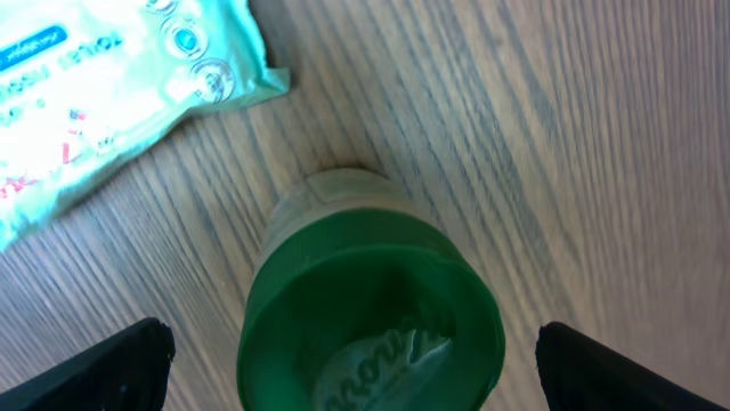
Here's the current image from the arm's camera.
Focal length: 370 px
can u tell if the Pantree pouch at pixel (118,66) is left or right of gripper Aligning the TCP with the Pantree pouch at pixel (118,66) requires a shift to the left.
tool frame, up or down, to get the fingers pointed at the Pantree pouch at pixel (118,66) In the gripper frame, pointing straight at the Pantree pouch at pixel (118,66) requires the gripper to move up.
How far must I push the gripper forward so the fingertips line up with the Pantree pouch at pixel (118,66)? Along where the gripper points, the separation between its tips and the Pantree pouch at pixel (118,66) is 1.9 inches.
